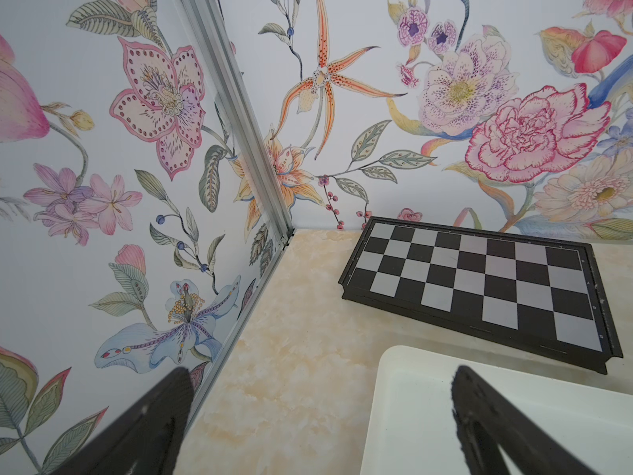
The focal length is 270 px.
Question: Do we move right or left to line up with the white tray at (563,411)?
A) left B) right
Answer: B)

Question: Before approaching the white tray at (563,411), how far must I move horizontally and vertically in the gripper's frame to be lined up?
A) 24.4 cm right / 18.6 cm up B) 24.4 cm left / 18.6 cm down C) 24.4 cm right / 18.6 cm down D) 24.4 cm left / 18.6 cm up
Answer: C)

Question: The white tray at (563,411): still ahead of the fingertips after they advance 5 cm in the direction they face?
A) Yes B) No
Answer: A)

